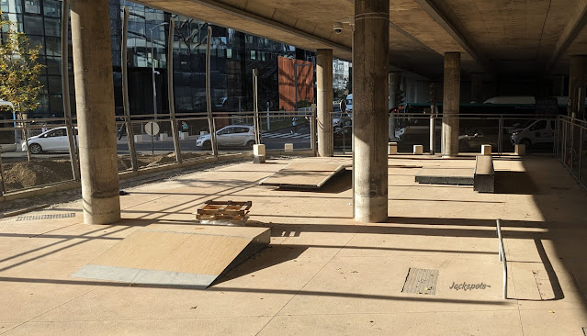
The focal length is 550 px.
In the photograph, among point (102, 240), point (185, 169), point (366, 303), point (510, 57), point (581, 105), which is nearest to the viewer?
point (366, 303)

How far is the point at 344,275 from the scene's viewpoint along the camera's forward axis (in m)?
8.89

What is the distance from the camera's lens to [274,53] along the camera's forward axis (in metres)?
65.8

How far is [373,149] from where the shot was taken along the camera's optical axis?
12414 mm

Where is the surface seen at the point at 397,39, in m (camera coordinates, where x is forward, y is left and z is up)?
(28.95, -5.43, 6.70)

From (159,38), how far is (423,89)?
32499 millimetres

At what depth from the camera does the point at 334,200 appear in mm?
15617

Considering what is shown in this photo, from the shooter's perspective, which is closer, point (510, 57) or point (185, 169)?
point (185, 169)

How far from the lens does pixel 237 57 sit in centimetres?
5884

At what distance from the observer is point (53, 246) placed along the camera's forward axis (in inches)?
428

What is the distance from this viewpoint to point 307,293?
814 cm

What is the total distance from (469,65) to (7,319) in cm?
3864

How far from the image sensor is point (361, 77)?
1231 cm

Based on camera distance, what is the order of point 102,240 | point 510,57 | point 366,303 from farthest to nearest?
point 510,57, point 102,240, point 366,303

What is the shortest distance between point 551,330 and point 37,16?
4102cm

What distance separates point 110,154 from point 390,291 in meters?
7.72

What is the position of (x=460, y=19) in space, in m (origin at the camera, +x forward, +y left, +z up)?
(21.36, -6.45, 5.73)

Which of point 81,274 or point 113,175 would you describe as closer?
point 81,274

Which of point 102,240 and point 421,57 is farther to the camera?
point 421,57

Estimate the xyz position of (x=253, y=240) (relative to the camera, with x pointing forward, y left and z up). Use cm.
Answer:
(1004, 72, -132)

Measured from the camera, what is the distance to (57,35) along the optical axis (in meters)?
40.7

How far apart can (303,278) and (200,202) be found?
725 cm

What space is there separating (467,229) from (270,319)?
6333 mm
